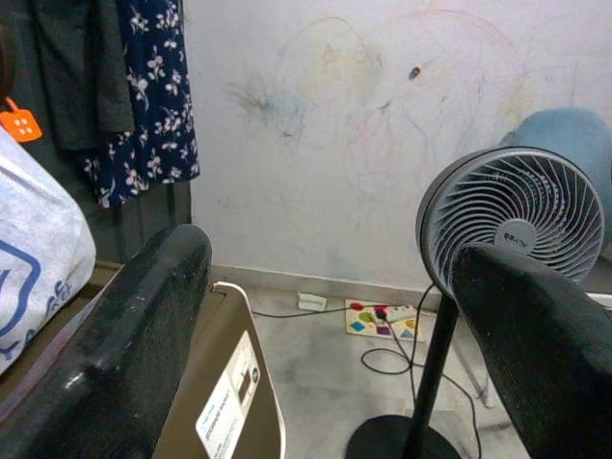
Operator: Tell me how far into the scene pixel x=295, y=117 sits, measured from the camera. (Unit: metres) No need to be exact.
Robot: Its depth is about 1.31 metres.
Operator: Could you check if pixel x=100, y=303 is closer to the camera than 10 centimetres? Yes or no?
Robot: yes
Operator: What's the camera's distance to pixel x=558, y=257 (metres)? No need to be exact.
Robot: It's 0.59 metres away.
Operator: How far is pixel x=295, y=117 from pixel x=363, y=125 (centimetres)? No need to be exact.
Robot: Around 23 centimetres.
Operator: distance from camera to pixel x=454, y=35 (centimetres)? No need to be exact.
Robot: 117 centimetres or so.
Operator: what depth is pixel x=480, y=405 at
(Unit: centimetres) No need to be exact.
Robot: Approximately 111 centimetres.
